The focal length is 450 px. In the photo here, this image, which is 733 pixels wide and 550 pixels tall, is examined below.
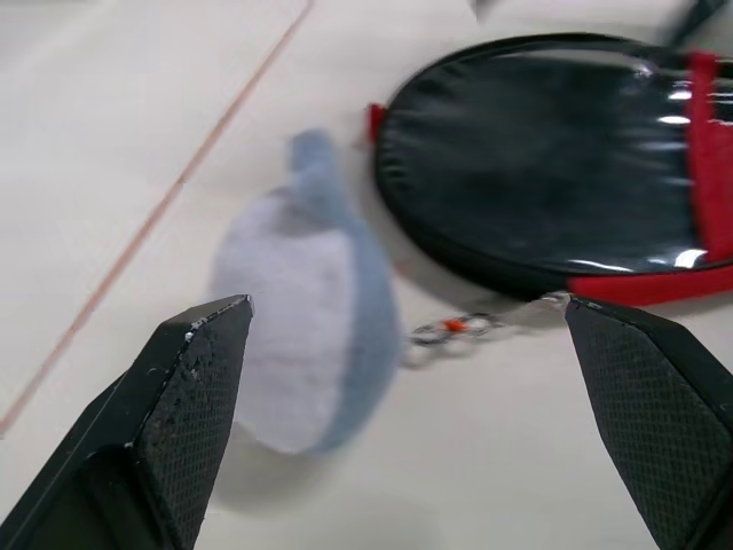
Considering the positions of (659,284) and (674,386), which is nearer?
(674,386)

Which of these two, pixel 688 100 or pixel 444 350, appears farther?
pixel 688 100

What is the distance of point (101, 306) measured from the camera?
0.667 ft

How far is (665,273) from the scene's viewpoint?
0.589 feet

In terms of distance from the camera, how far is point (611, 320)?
0.082 meters

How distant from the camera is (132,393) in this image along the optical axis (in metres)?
0.062

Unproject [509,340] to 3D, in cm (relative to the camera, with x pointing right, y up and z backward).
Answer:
(5.6, -2.5, -17.8)

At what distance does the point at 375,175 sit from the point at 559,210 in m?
0.089

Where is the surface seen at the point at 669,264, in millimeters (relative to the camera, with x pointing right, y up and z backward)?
(125, 6, -184)

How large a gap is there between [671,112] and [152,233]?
272 millimetres

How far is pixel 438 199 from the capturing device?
21.3 centimetres

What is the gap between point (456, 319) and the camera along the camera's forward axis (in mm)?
186

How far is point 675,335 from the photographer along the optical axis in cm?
7.2

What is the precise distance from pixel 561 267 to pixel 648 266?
0.036 m

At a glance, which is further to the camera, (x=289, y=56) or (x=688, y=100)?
(x=289, y=56)

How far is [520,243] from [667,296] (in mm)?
60

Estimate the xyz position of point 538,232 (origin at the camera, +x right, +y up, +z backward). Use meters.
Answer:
(0.076, 0.020, -0.198)

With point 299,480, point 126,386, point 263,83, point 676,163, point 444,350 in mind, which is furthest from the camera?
point 263,83

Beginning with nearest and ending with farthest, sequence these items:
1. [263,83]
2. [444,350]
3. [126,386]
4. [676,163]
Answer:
[126,386] < [444,350] < [676,163] < [263,83]

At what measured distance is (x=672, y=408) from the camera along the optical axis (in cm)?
6.6

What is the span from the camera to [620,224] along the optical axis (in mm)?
198

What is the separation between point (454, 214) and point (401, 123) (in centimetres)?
7.2

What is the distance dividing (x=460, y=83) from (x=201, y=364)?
24.7cm
